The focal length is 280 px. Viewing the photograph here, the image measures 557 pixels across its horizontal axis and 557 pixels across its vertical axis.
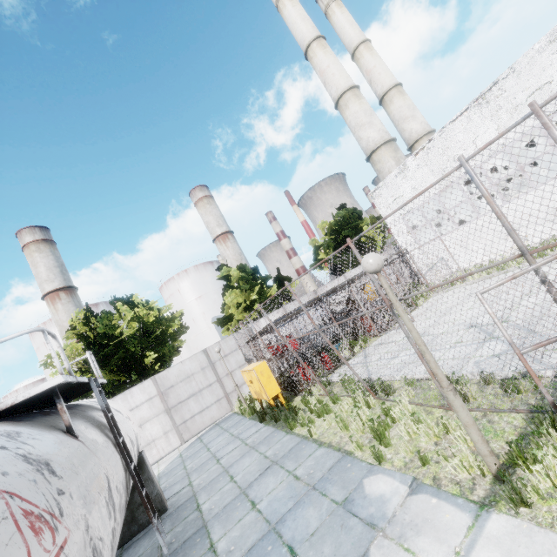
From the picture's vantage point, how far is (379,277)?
4086mm

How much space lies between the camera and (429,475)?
4.38 m

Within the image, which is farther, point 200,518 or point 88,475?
point 200,518

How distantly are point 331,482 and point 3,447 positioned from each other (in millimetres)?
5184

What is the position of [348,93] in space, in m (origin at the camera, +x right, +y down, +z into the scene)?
(6.43, -16.99, 25.58)

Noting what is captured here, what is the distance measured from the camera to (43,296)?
52.3 m

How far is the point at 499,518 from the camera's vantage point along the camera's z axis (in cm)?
328

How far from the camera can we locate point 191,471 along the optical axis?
32.6ft

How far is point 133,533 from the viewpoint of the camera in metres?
7.51

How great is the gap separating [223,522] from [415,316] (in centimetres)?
1190

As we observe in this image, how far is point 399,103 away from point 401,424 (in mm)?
32783

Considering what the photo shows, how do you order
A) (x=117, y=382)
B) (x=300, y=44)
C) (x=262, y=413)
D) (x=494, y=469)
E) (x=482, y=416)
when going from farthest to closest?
1. (x=300, y=44)
2. (x=117, y=382)
3. (x=262, y=413)
4. (x=482, y=416)
5. (x=494, y=469)

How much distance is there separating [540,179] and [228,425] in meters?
22.5

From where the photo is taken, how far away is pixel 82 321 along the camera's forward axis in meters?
18.0

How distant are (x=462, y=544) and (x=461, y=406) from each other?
150 cm

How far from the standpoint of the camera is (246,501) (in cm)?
633

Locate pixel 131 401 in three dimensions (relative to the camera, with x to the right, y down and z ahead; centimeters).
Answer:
(-729, 612, 1384)

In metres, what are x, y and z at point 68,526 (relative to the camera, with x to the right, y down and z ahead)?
(-1.72, 2.04, 2.29)

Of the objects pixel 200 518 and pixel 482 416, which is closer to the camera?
pixel 482 416

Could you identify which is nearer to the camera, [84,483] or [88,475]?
[84,483]

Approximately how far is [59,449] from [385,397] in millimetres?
6840

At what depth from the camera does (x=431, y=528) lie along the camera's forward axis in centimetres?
358

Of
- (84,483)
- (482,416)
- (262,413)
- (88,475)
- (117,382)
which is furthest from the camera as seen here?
(117,382)
